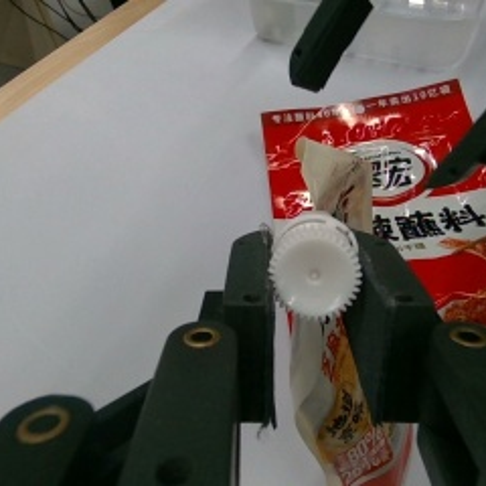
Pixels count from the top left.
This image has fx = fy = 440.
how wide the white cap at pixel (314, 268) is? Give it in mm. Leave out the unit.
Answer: 19
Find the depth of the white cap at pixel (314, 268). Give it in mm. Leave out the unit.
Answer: 93
